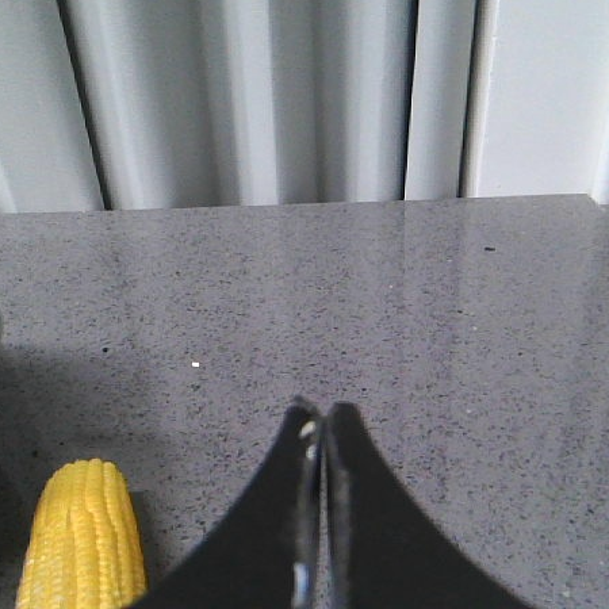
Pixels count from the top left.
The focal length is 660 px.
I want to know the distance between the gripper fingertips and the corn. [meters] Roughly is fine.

0.19 meters

